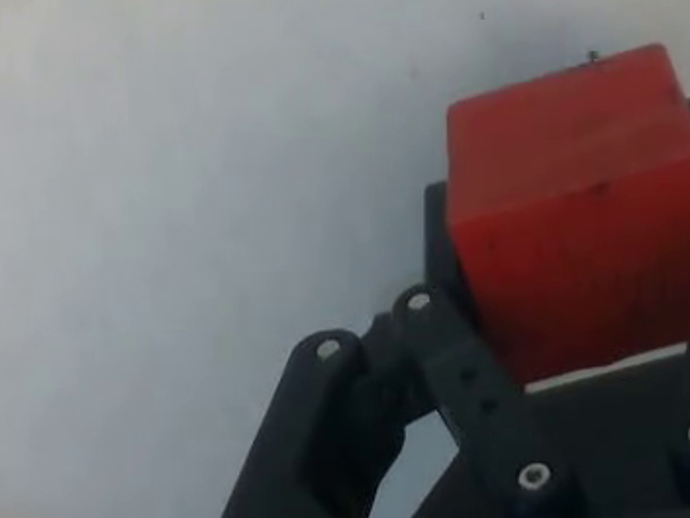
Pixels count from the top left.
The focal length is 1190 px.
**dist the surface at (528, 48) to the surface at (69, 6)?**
I'd say 12.0 cm.

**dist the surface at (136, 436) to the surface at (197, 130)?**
I'd say 12.2 cm.

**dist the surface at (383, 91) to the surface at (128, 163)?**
I'd say 7.6 cm.

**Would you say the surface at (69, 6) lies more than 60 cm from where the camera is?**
No.

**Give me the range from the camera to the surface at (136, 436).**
Around 41.0 cm.

